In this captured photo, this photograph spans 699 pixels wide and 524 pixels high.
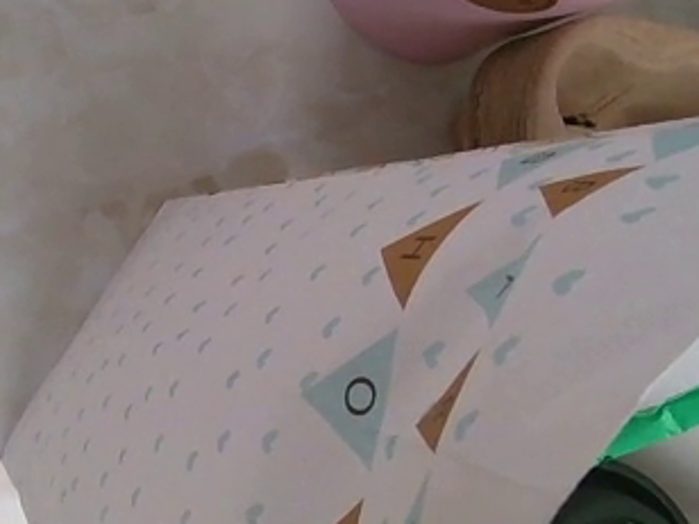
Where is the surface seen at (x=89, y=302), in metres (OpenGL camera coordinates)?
(-0.093, -0.015, -0.312)

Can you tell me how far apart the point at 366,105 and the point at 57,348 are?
157mm

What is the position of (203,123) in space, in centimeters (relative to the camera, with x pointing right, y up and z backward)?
(-5.6, 5.2, -33.5)

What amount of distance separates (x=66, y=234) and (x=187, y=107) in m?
0.07

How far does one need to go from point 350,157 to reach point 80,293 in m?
0.12

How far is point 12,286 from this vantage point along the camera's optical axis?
0.30 m

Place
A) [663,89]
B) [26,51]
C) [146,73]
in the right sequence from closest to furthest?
[26,51], [146,73], [663,89]

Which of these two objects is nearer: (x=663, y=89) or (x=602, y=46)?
(x=602, y=46)

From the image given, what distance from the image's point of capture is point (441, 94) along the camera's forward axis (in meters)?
0.39

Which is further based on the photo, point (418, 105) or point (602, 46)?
point (418, 105)

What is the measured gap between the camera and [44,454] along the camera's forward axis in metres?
0.25

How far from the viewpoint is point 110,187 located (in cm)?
31.7

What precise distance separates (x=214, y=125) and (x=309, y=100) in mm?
42

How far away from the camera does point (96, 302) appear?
31.2 cm

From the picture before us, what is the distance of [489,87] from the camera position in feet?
1.09

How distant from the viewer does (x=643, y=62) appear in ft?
1.09

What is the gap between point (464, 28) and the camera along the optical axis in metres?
0.33
